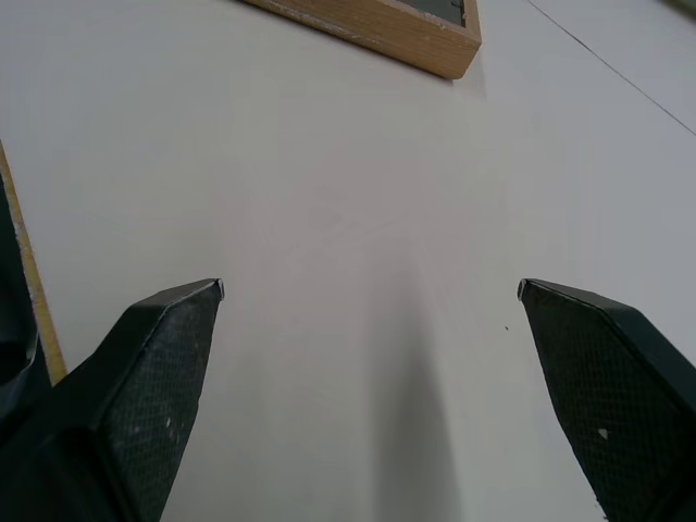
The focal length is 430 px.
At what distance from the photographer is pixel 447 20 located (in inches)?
7.77

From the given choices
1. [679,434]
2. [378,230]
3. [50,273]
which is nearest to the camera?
[679,434]

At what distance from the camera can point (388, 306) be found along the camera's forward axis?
0.14 m

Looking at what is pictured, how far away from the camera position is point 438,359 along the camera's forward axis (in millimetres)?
133

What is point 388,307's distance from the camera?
138 mm

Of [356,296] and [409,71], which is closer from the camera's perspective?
[356,296]

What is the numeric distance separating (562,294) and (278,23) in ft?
0.58

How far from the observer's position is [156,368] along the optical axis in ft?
0.22

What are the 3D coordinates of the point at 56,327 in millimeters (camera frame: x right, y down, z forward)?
(-68, 16, 101)

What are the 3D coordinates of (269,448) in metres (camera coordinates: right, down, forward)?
(-0.018, 0.046, 0.104)

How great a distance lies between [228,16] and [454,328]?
16.3cm

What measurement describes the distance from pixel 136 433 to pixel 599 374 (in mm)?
73

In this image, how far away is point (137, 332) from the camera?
6.7cm

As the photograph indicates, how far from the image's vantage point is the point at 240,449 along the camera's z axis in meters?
0.10

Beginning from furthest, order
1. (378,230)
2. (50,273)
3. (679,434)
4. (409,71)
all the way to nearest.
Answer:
(409,71) → (378,230) → (50,273) → (679,434)

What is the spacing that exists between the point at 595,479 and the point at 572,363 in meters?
0.02

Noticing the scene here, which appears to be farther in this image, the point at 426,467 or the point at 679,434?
the point at 426,467

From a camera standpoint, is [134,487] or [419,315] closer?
[134,487]

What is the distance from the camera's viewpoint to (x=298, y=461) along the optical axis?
0.343 feet

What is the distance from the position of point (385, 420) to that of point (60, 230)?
10.2cm

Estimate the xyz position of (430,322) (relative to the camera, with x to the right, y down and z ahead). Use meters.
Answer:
(0.028, 0.020, 0.140)

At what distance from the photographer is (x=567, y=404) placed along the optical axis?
0.08m

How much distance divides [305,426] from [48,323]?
67 mm
